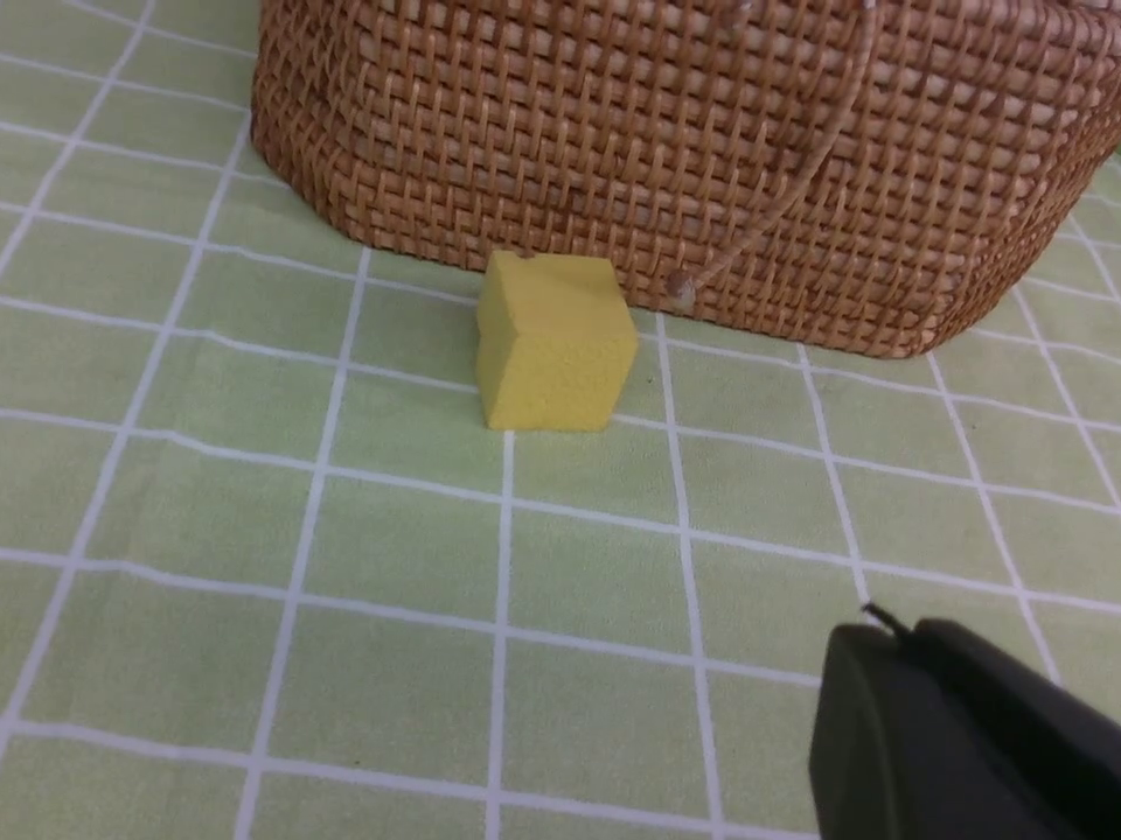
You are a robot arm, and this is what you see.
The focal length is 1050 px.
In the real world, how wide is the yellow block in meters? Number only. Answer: 0.043
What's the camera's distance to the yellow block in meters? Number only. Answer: 0.270
